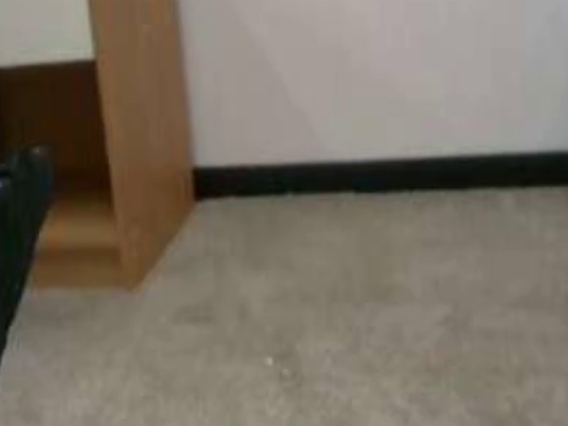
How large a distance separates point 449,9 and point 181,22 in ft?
1.602

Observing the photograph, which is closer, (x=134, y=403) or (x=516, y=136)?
(x=134, y=403)

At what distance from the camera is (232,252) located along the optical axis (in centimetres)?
116.4

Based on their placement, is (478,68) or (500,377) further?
(478,68)

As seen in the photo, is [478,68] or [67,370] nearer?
[67,370]

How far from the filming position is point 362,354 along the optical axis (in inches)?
34.90

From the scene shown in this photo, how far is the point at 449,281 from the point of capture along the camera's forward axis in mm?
1011

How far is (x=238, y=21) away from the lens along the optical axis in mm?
1287

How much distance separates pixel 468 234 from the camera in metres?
1.133

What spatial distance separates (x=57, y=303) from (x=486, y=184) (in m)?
0.748

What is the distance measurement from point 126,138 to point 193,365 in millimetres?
317

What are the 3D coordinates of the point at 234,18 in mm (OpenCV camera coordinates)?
(-93, -271, 1287)

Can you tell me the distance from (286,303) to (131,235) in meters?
0.261

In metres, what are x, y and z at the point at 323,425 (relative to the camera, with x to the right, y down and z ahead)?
(0.043, 0.175, 0.785)

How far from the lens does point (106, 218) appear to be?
1123 mm

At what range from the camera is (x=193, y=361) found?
2.993ft

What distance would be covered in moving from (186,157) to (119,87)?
277 millimetres

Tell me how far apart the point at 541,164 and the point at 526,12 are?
20.3 cm

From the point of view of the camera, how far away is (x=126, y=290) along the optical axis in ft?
3.590

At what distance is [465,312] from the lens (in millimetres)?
943

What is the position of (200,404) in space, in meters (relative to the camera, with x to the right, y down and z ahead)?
(-0.099, 0.168, 0.837)
